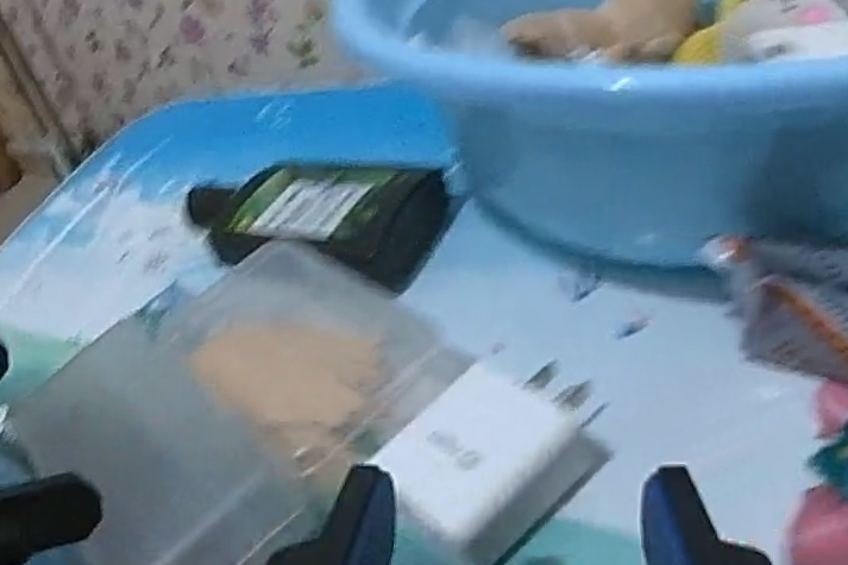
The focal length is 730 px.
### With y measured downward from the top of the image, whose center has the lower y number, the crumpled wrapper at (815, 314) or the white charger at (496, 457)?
The crumpled wrapper

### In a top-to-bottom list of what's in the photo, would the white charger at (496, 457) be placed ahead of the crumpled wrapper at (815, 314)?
No

